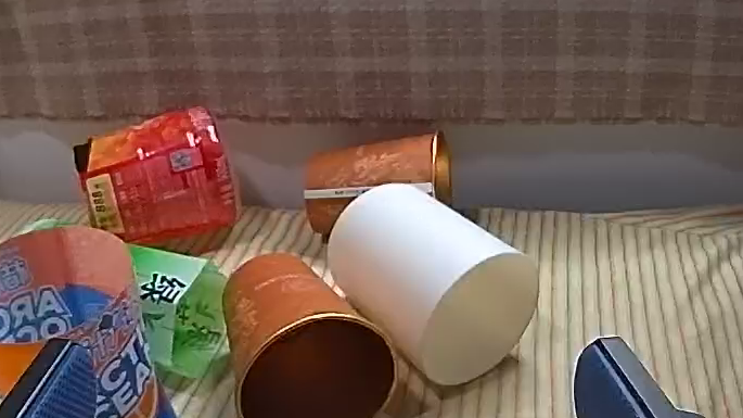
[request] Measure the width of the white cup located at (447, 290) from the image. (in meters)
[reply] 0.065 meters, roughly.
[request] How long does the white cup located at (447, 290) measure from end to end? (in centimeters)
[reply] Best guess, 11.0 centimeters.
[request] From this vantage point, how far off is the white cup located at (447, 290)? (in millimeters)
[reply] Estimated at 277 millimeters.
